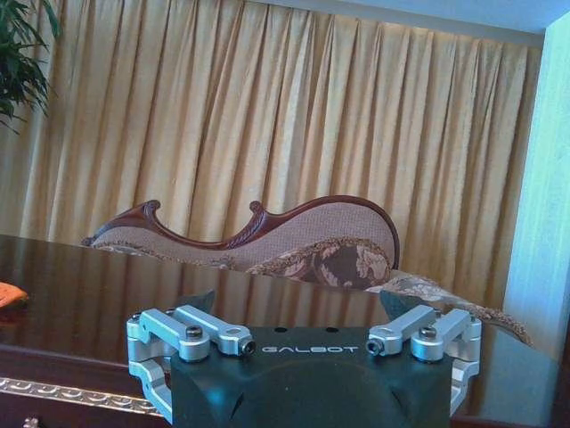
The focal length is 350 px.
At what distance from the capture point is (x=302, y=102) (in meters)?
2.39

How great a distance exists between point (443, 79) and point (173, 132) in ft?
6.32

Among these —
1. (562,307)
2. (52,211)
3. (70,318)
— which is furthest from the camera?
(52,211)

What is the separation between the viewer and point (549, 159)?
1837 mm

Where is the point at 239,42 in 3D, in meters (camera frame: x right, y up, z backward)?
(-0.287, 1.200, -2.395)

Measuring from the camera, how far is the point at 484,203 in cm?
244.8

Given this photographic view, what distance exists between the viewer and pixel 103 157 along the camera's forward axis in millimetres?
2385

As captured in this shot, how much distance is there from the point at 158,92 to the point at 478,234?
2.44 metres

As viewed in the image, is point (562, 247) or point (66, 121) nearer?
point (562, 247)

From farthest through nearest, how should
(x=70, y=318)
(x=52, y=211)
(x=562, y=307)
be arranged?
(x=52, y=211)
(x=562, y=307)
(x=70, y=318)

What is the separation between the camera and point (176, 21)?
93.66 inches

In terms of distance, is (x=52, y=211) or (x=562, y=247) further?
(x=52, y=211)

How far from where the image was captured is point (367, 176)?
2.44 m

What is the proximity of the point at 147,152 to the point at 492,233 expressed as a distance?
97.51 inches

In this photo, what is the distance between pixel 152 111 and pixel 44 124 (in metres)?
0.73

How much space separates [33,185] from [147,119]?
35.24 inches

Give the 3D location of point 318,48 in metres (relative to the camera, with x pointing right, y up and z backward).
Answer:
(0.262, 1.166, -2.415)

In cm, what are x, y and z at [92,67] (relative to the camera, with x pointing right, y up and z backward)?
(-129.2, 102.0, -236.8)

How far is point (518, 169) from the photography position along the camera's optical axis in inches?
95.01

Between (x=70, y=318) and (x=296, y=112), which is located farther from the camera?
(x=296, y=112)

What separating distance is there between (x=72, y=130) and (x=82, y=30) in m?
0.68

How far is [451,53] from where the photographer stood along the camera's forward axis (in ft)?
7.98

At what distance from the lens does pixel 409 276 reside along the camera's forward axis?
5.154 ft
